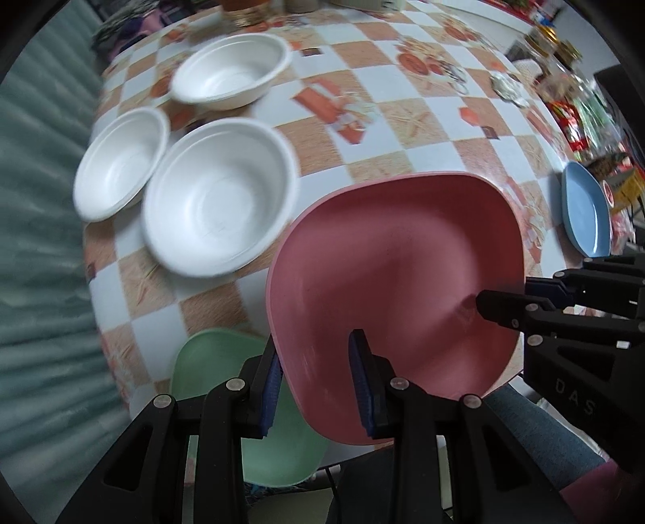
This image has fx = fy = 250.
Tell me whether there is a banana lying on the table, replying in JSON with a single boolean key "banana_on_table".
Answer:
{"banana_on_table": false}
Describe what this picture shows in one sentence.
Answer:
Black robotic grippers reach over a table with a checked covering, where a pink square plate sits among white bowls, a green plate and a blue dish.
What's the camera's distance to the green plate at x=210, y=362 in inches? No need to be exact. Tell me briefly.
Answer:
Depth: 8 inches.
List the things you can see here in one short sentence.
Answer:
There are three white bowls, a pink plate, a green plate, a blue dish, a checked tablecloth, some jars, a greenish curtain-like fabric and black grippers.
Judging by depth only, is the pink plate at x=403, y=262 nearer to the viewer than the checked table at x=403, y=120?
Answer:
yep
